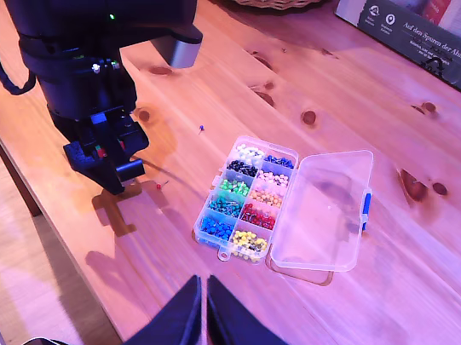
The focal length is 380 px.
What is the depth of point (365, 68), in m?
0.495
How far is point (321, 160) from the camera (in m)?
0.395
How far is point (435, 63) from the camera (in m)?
0.481
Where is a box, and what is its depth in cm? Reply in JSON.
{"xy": [321, 217], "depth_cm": 35.5}
